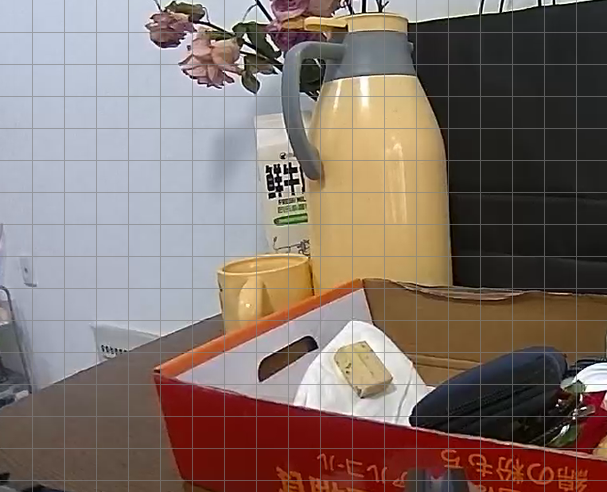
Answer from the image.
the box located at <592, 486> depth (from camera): 7.0 inches
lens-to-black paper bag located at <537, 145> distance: 21.7 inches
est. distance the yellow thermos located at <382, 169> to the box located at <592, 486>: 14.9 inches
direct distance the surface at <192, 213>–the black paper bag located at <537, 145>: 27.0 inches
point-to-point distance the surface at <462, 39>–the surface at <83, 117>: 38.5 inches
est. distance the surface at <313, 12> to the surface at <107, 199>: 32.0 inches
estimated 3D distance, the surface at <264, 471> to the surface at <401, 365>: 4.7 inches
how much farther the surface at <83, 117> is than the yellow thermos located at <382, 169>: 30.5 inches
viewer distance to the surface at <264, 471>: 11.0 inches
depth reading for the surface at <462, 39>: 23.5 inches
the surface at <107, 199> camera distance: 50.1 inches
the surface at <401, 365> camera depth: 14.2 inches
